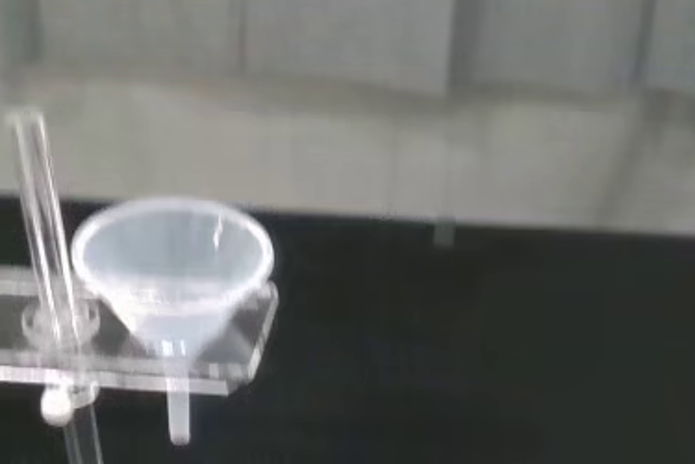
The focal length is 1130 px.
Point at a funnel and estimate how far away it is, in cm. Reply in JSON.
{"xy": [173, 264], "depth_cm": 55.2}
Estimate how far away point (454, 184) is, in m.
1.444
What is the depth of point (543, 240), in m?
1.019
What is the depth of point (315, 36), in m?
1.312
